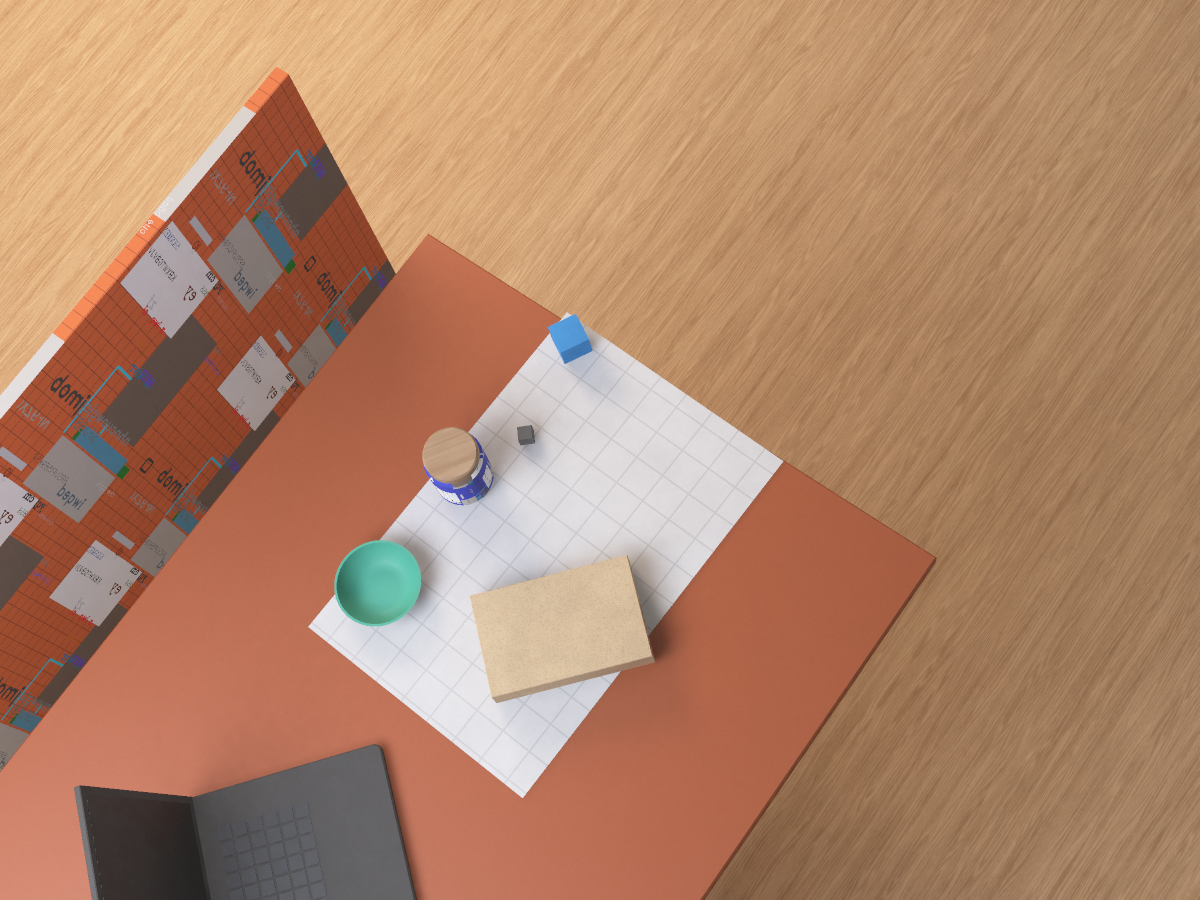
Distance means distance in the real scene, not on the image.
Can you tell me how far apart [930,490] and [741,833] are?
1.038 metres

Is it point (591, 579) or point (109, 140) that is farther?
point (109, 140)

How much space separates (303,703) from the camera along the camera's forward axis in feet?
6.836

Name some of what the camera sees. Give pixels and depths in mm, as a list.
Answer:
- jar [457,466]: 2053 mm
- bowl [377,583]: 2116 mm

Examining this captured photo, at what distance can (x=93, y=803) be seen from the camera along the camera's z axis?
186.5 cm

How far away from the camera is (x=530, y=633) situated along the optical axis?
2041 millimetres

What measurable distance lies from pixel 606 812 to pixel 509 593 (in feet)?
0.920

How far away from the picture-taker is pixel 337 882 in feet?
6.555

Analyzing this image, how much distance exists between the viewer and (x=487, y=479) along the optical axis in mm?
2113

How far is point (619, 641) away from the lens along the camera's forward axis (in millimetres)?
2025

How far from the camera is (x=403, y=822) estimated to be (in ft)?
6.639

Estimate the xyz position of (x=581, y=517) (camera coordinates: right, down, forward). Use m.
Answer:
(-0.023, 0.083, 2.118)

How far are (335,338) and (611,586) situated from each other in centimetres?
75.2

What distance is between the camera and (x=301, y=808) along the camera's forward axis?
203.0 centimetres

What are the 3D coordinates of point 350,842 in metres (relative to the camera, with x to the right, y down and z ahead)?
(-0.290, 0.457, 2.011)

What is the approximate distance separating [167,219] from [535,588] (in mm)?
618

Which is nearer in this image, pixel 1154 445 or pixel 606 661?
pixel 606 661

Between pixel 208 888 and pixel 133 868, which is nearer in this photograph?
pixel 133 868
